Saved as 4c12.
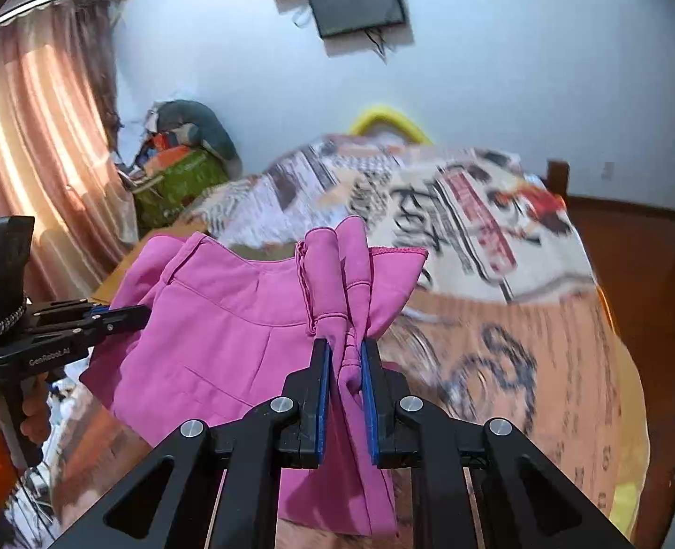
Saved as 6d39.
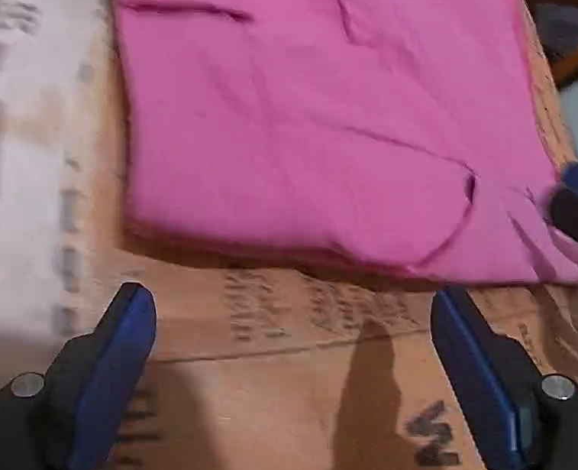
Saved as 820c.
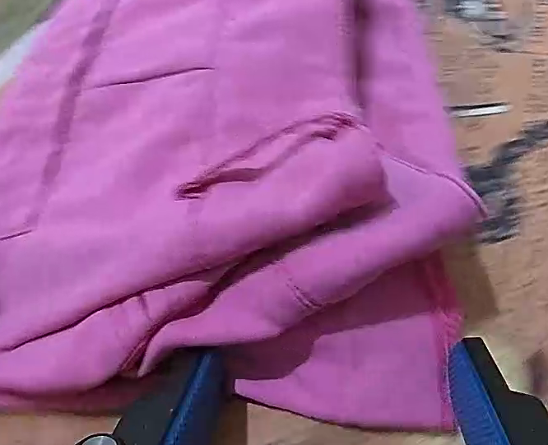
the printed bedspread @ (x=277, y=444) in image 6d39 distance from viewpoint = 11.7 cm
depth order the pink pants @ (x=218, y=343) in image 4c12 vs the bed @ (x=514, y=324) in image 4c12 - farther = The bed
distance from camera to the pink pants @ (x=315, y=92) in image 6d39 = 16.6 cm
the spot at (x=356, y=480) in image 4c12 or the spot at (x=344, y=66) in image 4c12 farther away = The spot at (x=344, y=66) in image 4c12
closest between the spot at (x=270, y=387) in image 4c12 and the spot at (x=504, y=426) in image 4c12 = The spot at (x=504, y=426) in image 4c12
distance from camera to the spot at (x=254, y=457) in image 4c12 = 5.6 cm
